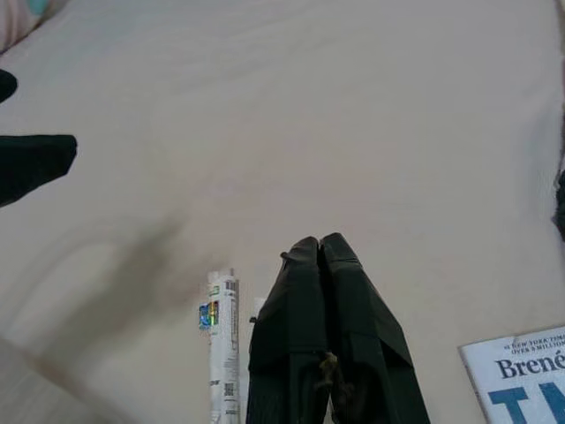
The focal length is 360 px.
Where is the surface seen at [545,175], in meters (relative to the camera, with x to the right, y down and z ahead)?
(0.269, -0.031, 0.359)

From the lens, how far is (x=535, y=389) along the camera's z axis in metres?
0.256

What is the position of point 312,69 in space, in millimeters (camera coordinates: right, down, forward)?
(48, -201, 523)

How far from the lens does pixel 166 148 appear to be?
47.6cm

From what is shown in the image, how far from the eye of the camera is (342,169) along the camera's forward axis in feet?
1.337

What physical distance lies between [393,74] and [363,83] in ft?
0.144

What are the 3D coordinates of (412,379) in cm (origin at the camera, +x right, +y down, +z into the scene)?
(2.4, 3.1, 6.4)

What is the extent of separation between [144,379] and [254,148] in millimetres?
277

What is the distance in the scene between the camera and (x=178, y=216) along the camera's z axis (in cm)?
40.9

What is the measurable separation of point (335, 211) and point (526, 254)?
0.178 meters

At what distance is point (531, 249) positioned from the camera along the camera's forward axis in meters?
0.320

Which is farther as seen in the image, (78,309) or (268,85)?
(268,85)

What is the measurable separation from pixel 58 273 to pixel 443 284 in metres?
0.402

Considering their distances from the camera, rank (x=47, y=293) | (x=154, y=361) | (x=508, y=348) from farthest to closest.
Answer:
(x=47, y=293) → (x=154, y=361) → (x=508, y=348)

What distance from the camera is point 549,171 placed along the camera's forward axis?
361 millimetres

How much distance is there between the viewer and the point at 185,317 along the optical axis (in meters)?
0.342

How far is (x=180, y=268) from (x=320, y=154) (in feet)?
0.673

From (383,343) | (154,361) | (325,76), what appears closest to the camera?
(383,343)

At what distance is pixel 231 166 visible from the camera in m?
0.438

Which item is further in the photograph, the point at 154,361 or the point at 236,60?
the point at 236,60

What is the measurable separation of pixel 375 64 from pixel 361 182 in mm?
217

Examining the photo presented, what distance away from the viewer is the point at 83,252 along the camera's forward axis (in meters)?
0.407

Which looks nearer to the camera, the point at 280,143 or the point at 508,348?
the point at 508,348
